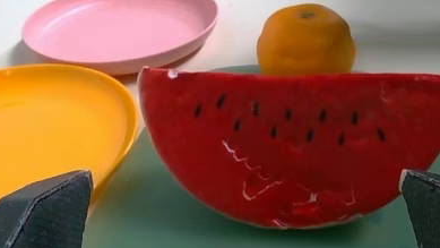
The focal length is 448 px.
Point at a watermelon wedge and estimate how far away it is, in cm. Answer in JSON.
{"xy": [302, 146], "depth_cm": 20.8}
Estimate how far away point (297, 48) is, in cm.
31.1
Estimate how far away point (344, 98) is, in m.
0.198
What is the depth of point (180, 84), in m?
0.208
